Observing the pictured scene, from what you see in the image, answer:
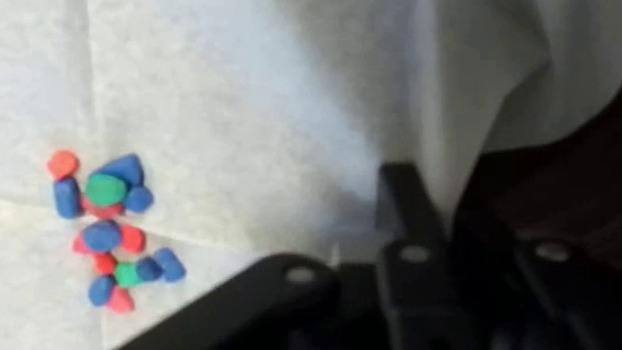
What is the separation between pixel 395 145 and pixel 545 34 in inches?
1.40

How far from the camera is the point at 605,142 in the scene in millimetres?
161

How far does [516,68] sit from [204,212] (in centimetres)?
7.3

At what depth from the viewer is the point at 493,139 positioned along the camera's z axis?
6.35 inches

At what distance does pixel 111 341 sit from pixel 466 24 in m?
0.116

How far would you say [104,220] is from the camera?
0.184 m

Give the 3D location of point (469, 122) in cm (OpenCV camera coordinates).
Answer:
(3.1, -1.0, 15.8)

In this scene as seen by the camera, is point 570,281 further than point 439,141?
No

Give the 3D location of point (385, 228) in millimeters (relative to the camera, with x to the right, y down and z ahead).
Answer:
(14, 10, 153)

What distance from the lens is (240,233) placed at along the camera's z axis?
0.591ft

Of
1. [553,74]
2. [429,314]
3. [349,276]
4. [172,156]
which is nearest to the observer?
[429,314]

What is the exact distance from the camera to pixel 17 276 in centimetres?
19.7

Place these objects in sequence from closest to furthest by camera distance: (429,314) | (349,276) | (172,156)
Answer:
(429,314), (349,276), (172,156)

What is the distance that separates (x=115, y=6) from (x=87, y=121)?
27 millimetres

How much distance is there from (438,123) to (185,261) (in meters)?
0.067

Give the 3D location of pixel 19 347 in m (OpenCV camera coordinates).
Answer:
(-0.075, 0.044, 0.207)

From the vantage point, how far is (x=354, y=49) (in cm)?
15.6

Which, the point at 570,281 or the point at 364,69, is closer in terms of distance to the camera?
the point at 570,281

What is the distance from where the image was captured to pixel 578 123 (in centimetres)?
15.9

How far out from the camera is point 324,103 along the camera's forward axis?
0.533 ft

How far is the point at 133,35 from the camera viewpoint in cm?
16.3

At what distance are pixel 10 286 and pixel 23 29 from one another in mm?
68
